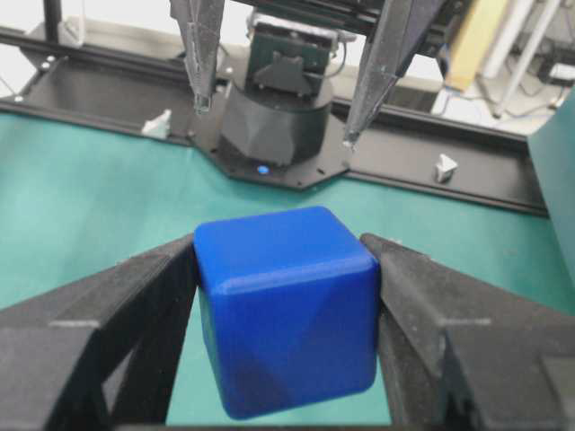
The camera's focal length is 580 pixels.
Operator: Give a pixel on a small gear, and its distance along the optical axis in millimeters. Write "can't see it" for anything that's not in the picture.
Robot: can't see it
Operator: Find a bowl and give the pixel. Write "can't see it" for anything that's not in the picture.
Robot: can't see it
